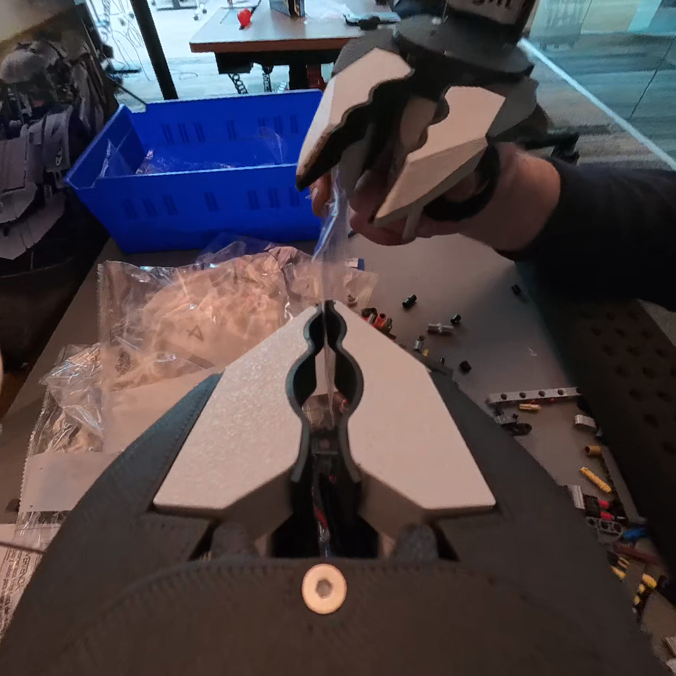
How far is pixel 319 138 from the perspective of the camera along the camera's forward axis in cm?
13.6

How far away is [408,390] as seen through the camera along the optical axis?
0.295ft

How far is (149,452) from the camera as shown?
0.072 metres

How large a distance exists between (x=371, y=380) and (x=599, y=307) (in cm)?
35.1

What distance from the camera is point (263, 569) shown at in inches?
1.97

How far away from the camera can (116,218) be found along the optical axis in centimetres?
39.9

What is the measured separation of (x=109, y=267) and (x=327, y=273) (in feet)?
0.638

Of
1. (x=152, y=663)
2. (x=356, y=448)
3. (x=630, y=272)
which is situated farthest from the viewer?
(x=630, y=272)

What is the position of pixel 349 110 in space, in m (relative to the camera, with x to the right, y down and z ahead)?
(0.004, -0.092, 0.146)

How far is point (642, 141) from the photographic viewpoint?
7.064ft

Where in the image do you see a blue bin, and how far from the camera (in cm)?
(202, 199), 39.1 cm

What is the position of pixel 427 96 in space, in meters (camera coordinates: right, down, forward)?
(0.047, -0.129, 0.195)

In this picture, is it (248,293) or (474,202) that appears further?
(248,293)

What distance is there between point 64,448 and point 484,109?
1.117ft

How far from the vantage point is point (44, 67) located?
0.366 metres

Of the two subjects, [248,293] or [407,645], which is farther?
[248,293]

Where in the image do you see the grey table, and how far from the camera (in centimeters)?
[467, 286], 39.9 centimeters

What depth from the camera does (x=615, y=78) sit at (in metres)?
2.756

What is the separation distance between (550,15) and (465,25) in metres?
4.464
